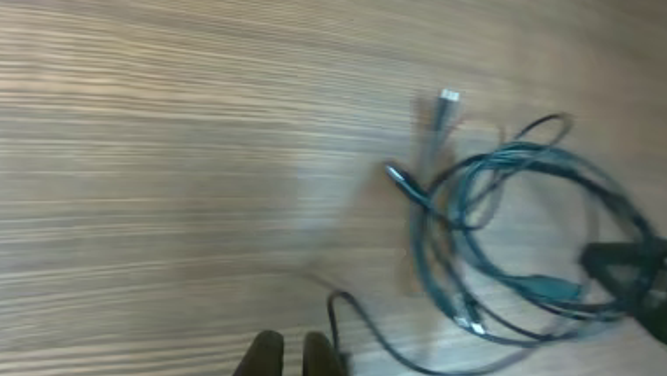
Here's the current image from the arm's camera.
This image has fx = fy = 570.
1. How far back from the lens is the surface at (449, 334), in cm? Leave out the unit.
42.7
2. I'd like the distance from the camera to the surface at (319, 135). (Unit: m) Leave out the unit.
0.368
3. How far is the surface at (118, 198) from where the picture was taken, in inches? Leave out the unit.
11.7
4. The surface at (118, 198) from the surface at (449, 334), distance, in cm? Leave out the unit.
25.9
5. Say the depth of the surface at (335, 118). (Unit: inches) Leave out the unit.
14.8
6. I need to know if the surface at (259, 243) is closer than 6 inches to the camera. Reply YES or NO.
NO
